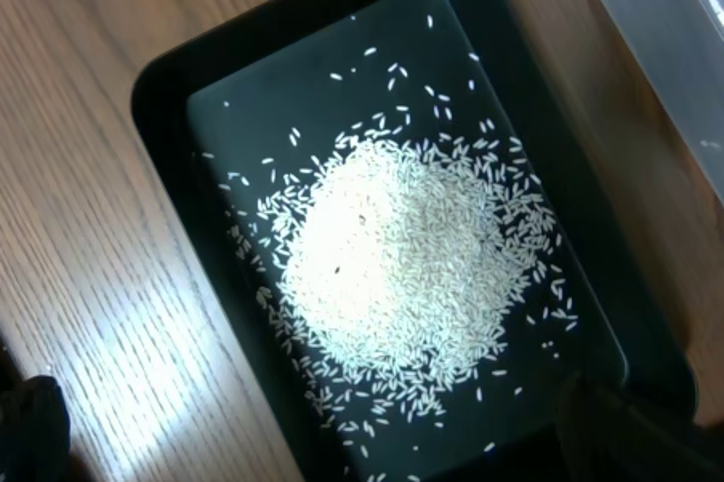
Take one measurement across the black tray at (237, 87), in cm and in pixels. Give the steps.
True size ≈ 19.5 cm
Edge pixels: (237, 337), (587, 163)
Size in pixels = √((587 − 237)² + (337 − 163)²) = 391 px
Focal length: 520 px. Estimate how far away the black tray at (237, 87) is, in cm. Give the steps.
Depth = focal length × true size / size in pixels = 520 × 19.5 / 391 = 25.9 cm
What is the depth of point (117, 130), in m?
0.29
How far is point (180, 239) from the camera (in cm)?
29.2
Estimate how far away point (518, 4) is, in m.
0.28
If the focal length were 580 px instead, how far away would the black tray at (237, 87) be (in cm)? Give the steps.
Depth = focal length × true size / size in pixels = 580 × 19.5 / 391 = 28.9 cm
